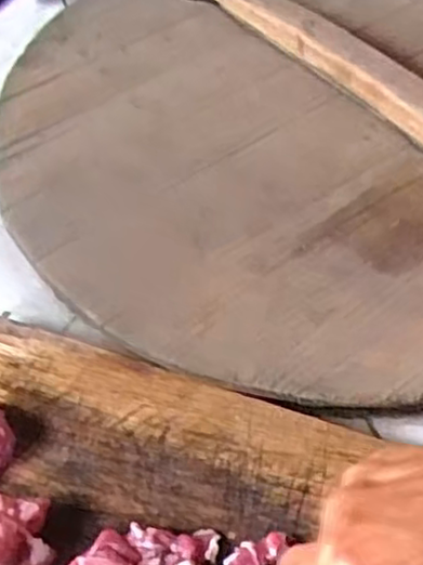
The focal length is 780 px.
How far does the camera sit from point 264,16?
0.694m

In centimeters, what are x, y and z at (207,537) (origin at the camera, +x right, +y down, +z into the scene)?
(-0.3, 14.0, 41.9)

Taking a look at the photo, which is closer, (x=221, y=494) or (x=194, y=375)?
(x=221, y=494)

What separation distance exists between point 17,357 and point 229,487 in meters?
0.173

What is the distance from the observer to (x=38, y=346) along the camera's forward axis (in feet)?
1.716

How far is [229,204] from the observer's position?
1.884 feet

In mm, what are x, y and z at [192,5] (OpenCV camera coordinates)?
(-17, -251, 755)

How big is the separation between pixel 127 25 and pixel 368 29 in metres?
0.216

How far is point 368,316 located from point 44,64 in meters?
0.386

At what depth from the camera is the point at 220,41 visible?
72.9 cm

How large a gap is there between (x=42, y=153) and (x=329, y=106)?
0.753ft

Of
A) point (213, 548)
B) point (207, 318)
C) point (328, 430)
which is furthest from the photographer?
point (207, 318)

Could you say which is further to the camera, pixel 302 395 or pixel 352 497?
pixel 302 395

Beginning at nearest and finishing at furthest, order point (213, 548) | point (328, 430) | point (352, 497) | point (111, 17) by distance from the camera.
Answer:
point (352, 497)
point (213, 548)
point (328, 430)
point (111, 17)

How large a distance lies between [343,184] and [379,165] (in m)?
0.036

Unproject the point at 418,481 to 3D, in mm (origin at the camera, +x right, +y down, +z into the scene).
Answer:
(77, 73, 281)

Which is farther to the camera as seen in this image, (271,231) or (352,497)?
(271,231)

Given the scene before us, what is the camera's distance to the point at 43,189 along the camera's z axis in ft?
1.951

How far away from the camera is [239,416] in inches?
18.54

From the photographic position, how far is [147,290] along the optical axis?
52.9 cm

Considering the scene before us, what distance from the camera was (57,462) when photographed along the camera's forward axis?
1.529ft

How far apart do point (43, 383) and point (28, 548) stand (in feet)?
0.379

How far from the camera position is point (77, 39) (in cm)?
73.3
